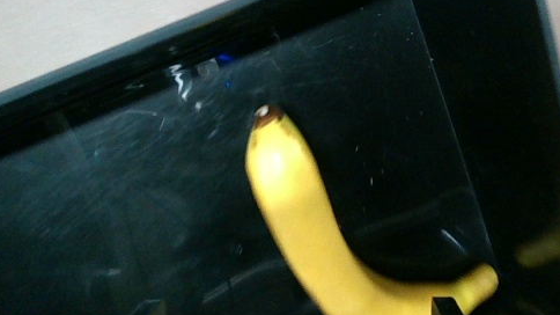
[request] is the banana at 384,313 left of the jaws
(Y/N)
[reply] N
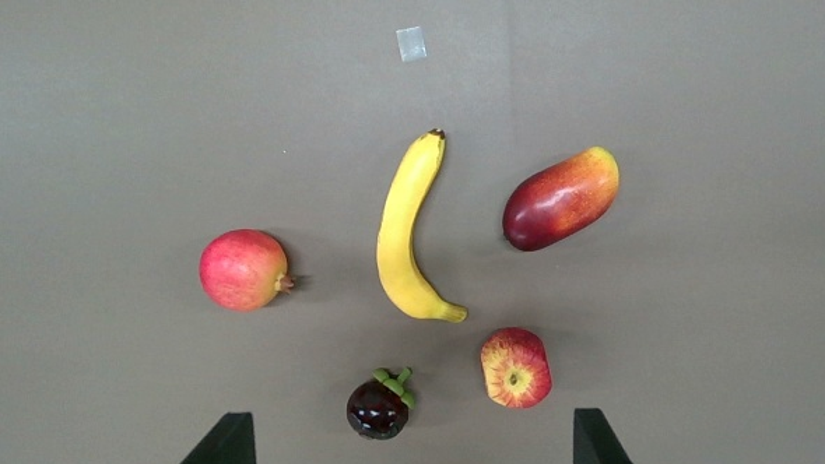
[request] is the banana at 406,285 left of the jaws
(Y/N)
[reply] Y
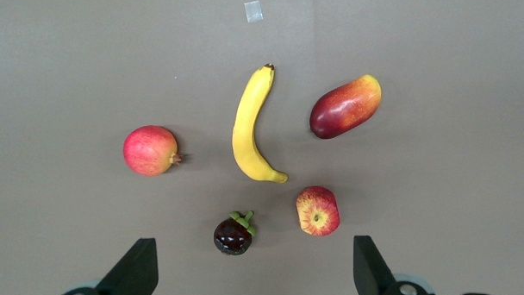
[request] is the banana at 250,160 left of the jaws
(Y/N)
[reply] Y
